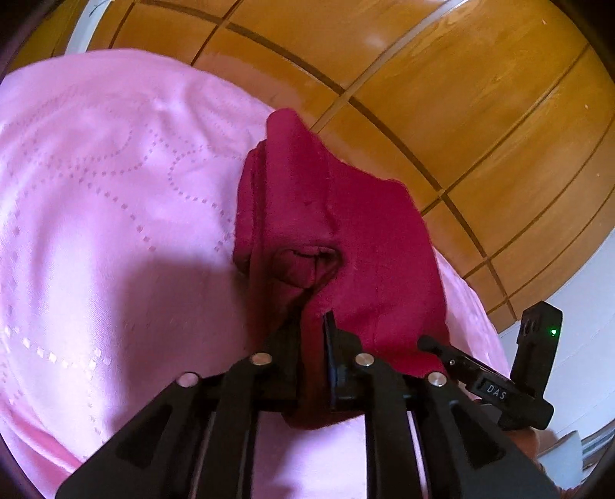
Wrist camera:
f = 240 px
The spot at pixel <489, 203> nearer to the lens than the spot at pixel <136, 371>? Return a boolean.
False
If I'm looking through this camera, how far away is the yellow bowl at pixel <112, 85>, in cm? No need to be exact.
Not visible.
